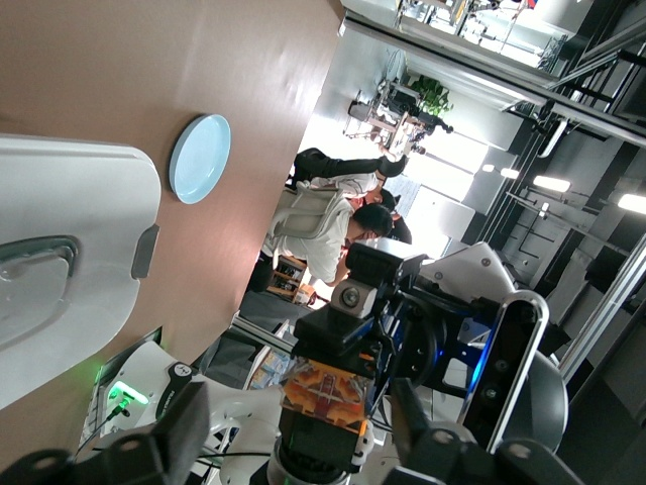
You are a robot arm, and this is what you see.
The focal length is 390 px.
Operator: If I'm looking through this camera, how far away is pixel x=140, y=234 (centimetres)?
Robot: approximately 42 centimetres
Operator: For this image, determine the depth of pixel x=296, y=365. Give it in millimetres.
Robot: approximately 262 millimetres
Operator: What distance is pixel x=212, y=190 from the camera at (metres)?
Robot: approximately 0.90 metres
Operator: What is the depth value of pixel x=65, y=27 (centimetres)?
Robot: approximately 41 centimetres
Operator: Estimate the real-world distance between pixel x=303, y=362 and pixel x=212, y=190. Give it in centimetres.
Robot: approximately 72 centimetres
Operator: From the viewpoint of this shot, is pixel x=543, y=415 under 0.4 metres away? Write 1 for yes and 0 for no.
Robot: 1
